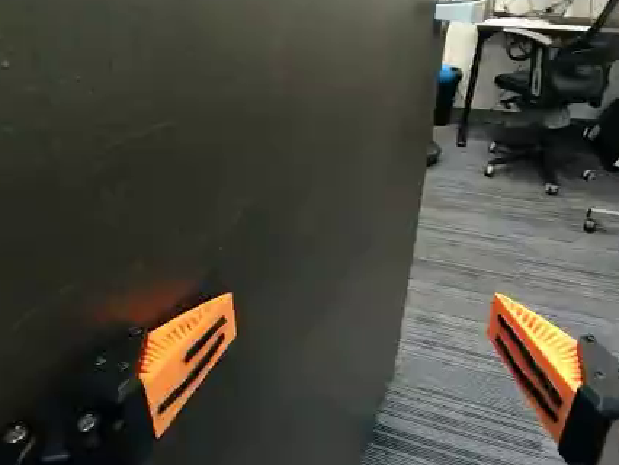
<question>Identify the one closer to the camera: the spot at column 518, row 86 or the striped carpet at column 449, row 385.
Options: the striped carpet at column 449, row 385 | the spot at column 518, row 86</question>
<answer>the striped carpet at column 449, row 385</answer>
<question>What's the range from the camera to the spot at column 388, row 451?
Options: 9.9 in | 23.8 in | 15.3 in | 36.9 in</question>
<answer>36.9 in</answer>
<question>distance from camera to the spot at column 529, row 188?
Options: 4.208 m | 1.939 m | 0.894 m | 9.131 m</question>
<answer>1.939 m</answer>
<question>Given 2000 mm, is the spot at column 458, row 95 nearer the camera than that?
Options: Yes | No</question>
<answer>No</answer>
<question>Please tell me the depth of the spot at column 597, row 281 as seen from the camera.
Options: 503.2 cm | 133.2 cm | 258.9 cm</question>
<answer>133.2 cm</answer>
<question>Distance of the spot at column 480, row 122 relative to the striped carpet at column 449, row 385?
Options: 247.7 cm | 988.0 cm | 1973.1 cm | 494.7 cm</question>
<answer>247.7 cm</answer>
